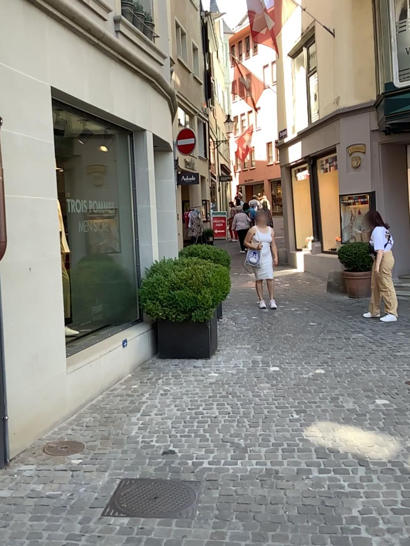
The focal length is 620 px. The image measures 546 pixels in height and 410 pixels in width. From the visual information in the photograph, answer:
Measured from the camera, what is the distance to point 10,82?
14.4 feet

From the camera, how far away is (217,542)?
313cm

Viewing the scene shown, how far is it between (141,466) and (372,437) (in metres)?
1.62

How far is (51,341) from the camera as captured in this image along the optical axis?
481cm

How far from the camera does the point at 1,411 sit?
4.08 m

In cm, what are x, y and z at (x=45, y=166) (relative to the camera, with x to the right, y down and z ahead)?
(-124, -82, 477)

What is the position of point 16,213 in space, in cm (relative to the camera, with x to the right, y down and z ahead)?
(-137, -43, 449)

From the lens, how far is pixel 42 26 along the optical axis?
479 cm

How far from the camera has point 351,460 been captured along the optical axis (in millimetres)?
4067

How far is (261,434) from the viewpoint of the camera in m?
4.57

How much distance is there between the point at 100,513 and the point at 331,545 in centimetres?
125

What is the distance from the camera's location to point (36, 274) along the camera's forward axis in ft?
15.3

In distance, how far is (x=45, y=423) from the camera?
15.6 feet

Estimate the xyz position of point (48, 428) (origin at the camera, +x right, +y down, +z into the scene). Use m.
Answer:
(-1.19, 1.18, 4.78)
